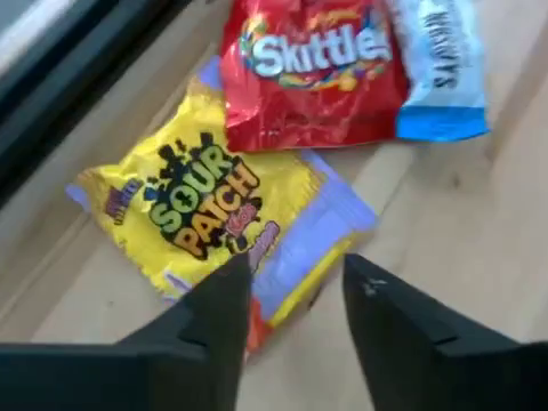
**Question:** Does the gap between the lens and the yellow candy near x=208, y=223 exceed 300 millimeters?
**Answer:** No

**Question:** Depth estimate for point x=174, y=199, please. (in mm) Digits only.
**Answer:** 128

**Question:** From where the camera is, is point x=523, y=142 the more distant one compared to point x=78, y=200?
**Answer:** Yes

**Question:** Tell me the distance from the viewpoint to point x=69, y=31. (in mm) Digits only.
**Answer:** 123

